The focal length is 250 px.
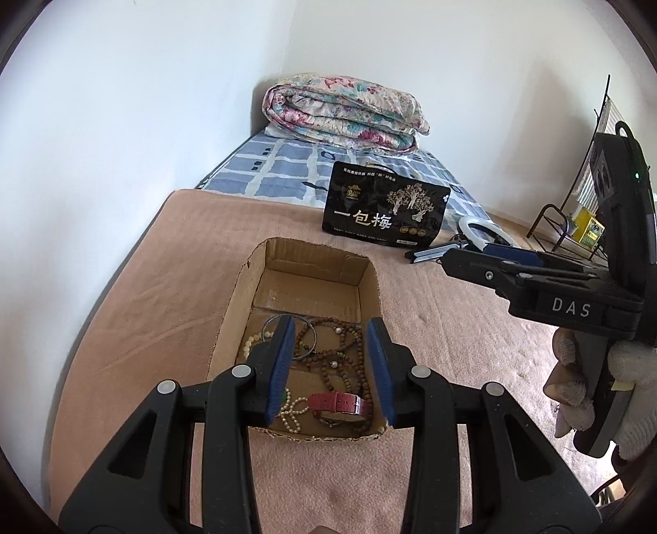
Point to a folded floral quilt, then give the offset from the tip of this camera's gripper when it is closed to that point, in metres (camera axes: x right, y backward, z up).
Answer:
[345, 111], offset (0.067, -0.819, 0.667)

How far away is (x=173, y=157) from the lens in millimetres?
450

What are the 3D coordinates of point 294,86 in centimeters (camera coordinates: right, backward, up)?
(-13.9, -83.8, 69.0)

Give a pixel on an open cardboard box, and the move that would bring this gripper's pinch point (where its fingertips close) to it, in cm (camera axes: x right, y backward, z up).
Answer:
[242, 312], offset (-10.9, -17.0, -3.2)

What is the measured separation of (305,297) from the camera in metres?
0.368

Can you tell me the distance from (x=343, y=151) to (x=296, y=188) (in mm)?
481

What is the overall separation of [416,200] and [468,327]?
0.257m

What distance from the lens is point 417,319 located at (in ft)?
1.258

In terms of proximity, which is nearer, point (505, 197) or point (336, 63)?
point (336, 63)

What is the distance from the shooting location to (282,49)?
40.09 inches

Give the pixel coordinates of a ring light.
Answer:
(478, 232)

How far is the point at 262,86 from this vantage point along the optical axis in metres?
0.927

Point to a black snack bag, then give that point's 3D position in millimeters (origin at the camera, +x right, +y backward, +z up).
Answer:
[385, 206], at (108, -469, 102)

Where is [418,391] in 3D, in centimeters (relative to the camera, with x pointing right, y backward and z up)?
(2.6, -6.3, -3.8)

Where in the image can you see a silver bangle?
[315,336]

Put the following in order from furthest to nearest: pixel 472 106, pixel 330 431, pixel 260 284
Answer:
pixel 472 106 → pixel 260 284 → pixel 330 431

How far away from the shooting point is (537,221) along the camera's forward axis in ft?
5.041

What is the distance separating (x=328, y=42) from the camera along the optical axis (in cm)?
106.8

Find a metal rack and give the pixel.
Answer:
(565, 231)

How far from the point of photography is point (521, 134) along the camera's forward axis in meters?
1.320

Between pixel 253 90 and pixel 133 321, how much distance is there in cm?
96.5

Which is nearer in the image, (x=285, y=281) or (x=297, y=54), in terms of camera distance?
(x=285, y=281)

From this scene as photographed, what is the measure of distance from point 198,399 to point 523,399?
46.5 cm
